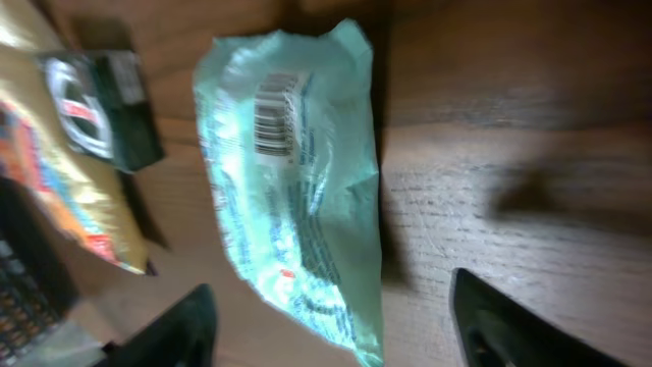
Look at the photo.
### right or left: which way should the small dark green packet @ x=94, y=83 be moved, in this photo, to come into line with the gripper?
Right.

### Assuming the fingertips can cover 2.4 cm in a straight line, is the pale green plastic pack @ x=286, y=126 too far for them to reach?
Yes.

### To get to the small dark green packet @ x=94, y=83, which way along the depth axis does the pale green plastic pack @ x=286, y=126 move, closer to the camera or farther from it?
Farther.

